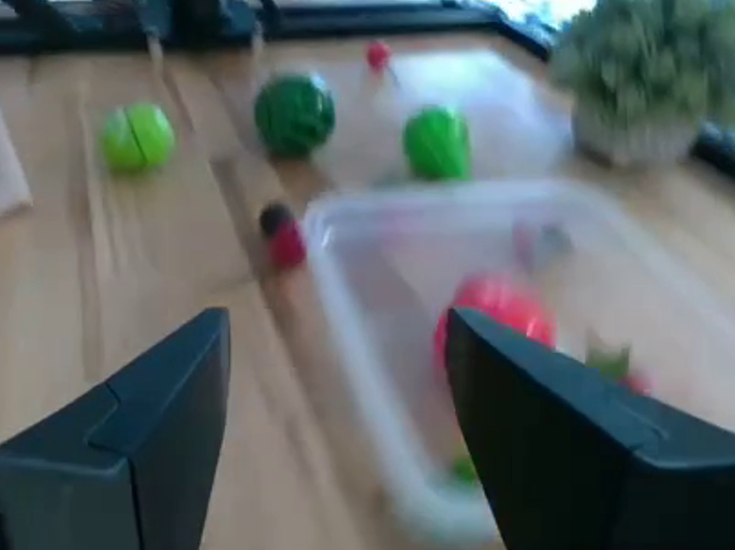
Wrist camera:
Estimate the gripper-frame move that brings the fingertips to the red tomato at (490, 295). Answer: Move the gripper 0.090 m to the right, 0.079 m down and 0.171 m forward.
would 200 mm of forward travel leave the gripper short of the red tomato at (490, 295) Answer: no
